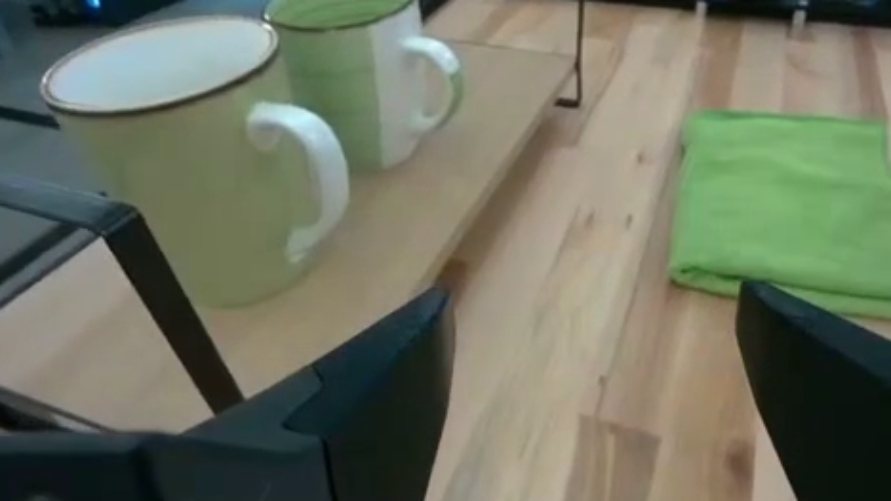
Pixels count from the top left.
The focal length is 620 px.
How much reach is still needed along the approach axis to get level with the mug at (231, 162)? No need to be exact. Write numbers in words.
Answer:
one hundred fifty-eight millimetres
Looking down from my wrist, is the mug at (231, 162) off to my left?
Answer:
yes
